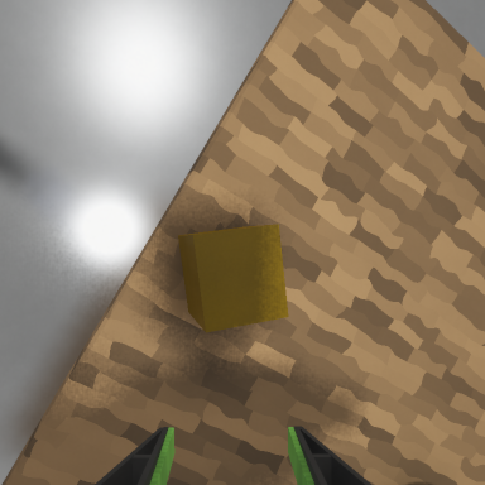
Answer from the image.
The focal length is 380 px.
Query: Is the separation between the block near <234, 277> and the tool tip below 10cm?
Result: yes
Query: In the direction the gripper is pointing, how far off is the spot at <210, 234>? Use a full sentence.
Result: The along-axis distance from the fingertips to the spot at <210, 234> works out to 4.6cm.
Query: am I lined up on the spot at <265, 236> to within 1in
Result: no
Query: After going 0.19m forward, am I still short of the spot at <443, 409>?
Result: no
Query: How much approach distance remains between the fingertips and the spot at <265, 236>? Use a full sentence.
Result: In the pointing direction, the distance still to close between the jaws and the spot at <265, 236> is 5.3cm.
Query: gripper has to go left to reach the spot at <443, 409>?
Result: no
